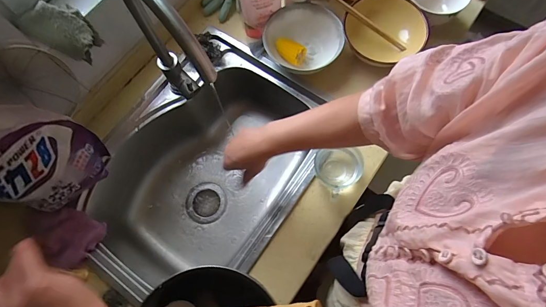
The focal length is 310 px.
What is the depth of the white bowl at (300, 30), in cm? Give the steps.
Opposite edges: (262, 37), (345, 37)
Actual span ≈ 18.9 cm
Span in the image = 345 − 262 = 83 px
Distance from the camera = focal length × actual span ÷ span in the image = 310 × 18.9 ÷ 83 = 70.6 cm
